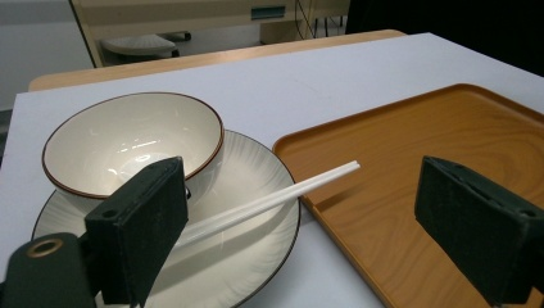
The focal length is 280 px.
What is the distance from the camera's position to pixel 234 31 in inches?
85.60

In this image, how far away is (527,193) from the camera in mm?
273

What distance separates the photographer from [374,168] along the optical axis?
11.21 inches

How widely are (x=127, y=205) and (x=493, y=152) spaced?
0.39 m

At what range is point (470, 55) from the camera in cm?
56.1

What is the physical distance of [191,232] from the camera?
0.18 m

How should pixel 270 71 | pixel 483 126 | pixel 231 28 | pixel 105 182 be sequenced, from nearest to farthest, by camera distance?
pixel 105 182
pixel 483 126
pixel 270 71
pixel 231 28

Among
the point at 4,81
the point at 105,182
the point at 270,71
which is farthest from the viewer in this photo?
the point at 4,81

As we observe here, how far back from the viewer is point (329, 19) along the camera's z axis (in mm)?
1724

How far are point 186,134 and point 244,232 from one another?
3.78 inches

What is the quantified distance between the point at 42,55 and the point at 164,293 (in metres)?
1.30

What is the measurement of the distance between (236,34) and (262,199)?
215.9cm

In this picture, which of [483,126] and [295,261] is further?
[483,126]

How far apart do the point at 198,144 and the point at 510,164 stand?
332 millimetres

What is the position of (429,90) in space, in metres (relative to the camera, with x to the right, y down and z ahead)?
(0.245, -0.100, 0.432)

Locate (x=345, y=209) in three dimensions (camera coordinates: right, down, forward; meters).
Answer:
(0.064, 0.048, 0.242)

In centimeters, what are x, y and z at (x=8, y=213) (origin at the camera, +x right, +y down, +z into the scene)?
(-20.9, 4.7, 21.9)

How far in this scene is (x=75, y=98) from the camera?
1.126ft

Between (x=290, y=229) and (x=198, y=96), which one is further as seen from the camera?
(x=198, y=96)

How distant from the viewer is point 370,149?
0.31 m

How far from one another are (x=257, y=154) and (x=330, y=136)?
0.340 feet

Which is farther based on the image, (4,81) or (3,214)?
(4,81)

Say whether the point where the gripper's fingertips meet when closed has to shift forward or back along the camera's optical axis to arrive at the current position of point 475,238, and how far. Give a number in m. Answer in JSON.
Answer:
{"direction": "back", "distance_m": 0.043}

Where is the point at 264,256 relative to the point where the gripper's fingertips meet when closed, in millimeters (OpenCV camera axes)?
(-15, 64, 81)

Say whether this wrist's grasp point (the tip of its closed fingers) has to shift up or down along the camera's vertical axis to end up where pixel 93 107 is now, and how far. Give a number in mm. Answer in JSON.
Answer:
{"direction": "up", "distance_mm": 43}

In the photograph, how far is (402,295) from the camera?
190 millimetres

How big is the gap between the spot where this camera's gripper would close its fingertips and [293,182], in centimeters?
11.1
